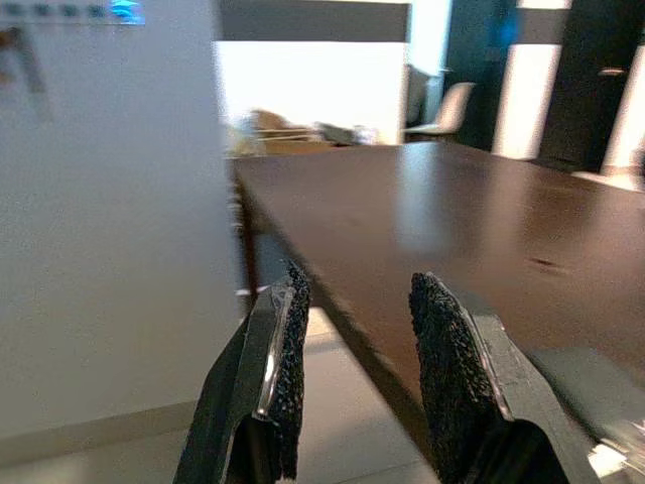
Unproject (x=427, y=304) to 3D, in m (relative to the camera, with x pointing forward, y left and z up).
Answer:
(0.099, -0.026, -0.016)

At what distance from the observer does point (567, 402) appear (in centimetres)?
24.8

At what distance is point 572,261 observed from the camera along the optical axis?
447mm

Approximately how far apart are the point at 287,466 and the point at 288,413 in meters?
0.01

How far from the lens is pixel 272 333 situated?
0.08 meters

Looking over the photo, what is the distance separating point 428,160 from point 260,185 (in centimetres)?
38.3

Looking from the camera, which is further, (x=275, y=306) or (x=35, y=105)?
(x=35, y=105)

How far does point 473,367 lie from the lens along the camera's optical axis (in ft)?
0.24

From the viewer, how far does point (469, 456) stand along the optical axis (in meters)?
0.07

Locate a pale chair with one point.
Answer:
[444,107]

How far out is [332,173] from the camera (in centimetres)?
81.3

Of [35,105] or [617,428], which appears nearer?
[617,428]

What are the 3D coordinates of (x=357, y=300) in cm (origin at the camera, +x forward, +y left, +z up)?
(36.4, -3.0, -5.6)

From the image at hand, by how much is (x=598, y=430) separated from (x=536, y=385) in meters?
0.21

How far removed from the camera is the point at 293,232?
1.731 ft

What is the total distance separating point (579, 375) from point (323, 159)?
0.71 meters

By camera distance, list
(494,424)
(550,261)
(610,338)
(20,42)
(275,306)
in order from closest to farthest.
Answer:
(494,424) → (275,306) → (610,338) → (550,261) → (20,42)

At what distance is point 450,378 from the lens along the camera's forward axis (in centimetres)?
7.9
